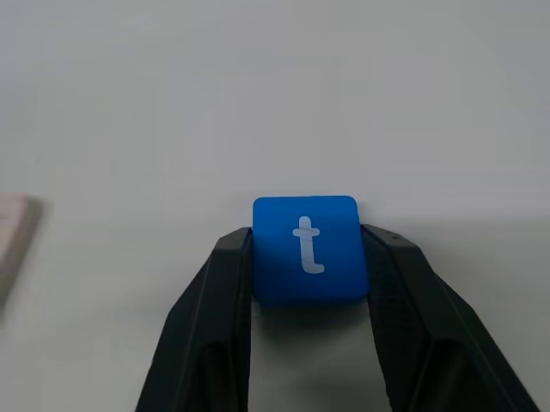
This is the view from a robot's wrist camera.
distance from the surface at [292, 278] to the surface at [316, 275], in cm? 0.6 cm
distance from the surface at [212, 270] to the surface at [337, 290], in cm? 3.4 cm
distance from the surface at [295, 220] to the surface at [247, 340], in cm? 3.7 cm
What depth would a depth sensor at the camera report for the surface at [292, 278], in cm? 8.8 cm
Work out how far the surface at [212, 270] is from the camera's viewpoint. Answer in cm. 7.0 cm
